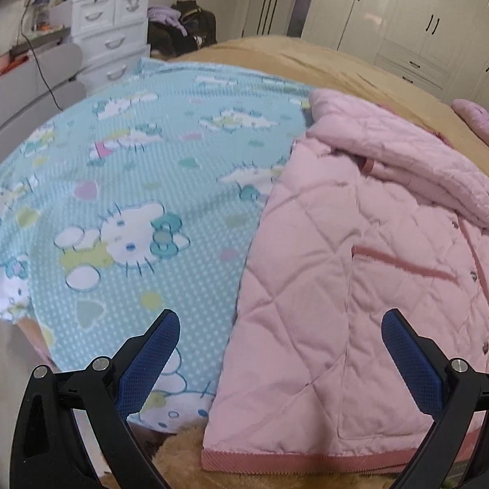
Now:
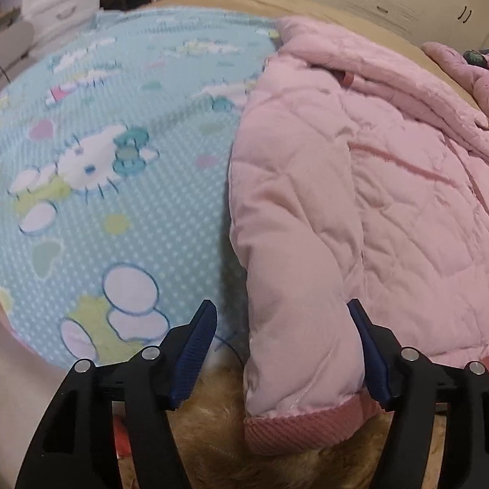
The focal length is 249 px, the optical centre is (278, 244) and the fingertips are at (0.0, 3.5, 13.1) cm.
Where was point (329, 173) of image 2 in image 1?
[320, 291]
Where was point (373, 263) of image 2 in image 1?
[353, 360]
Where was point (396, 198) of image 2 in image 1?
[387, 302]
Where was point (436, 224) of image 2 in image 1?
[423, 323]
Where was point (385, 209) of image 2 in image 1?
[374, 314]
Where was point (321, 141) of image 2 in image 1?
[325, 250]
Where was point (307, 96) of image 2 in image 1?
[323, 194]
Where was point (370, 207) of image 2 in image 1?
[361, 311]
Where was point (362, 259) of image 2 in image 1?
[345, 356]
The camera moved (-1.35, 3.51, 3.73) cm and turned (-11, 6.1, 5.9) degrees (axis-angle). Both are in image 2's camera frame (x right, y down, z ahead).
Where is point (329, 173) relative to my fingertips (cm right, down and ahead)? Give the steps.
Same point in image 1: (320, 291)
Lens distortion: small
With the camera's turn undone = (320, 291) rotated by (11, -6.1, -5.9) degrees = (295, 239)
Parallax in y = 239 − 173 = 66 px
Pixels from centre = 239 − 244 = -5 px
Depth = (focal length × move down − pixels from centre × move ahead) ÷ parallax = (249 × 3.51 − (-5) × 3.73) ÷ 66 = (873.99 − (-18.65)) ÷ 66 = 892.64 ÷ 66 = 13.5 cm
Right of the camera ≈ 2.9 cm
Down from the camera ≈ -4.0 cm
From the fingertips = (right, down, depth) − fingertips = (2.9, -4.0, 13.5) − (0.0, 3.5, 13.1) = (2.9, -7.5, 0.4) cm
Between the fingers? no
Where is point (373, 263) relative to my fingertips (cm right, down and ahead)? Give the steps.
Same point in image 1: (353, 360)
Lens distortion: too large to triangulate
Estimated depth ≈ 13.9 cm
Right of the camera ≈ 5.6 cm
Down from the camera ≈ 1.1 cm
From the fingertips = (right, down, depth) − fingertips = (5.6, 1.1, 13.9) − (0.0, 3.5, 13.1) = (5.6, -2.4, 0.8) cm
Between the fingers? no
